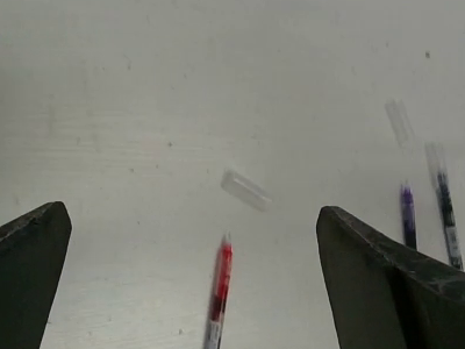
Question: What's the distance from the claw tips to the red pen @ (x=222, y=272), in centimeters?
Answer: Approximately 20.8 centimeters

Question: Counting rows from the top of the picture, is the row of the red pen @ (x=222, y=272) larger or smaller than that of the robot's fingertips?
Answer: Larger

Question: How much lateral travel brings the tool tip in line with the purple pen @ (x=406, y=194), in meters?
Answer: Right 0.194 meters

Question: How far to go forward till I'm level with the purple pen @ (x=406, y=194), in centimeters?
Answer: Approximately 17.2 centimeters

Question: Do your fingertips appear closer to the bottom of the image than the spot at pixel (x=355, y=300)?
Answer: No

